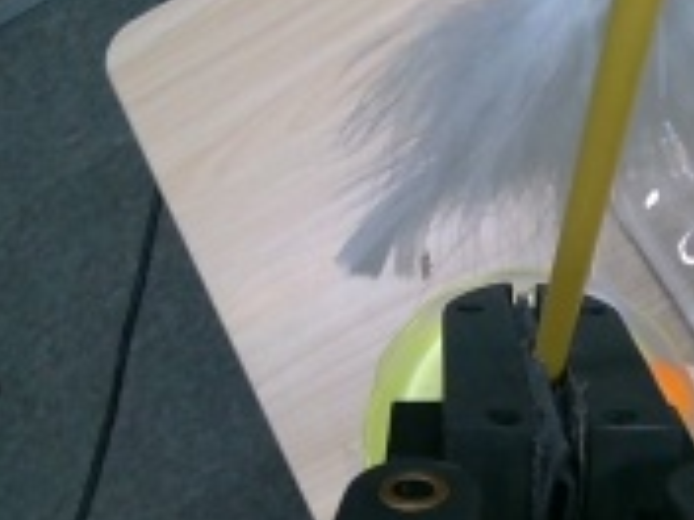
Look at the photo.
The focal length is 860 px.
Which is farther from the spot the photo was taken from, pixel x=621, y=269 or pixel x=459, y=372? pixel x=621, y=269
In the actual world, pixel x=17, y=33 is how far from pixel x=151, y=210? approximately 0.368 meters
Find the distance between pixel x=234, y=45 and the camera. approximately 0.510 meters
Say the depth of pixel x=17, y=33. approximately 1.348 meters
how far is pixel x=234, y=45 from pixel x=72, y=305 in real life approximately 0.791 meters
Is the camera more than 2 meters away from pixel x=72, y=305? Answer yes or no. no
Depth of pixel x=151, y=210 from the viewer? approximately 1.220 meters
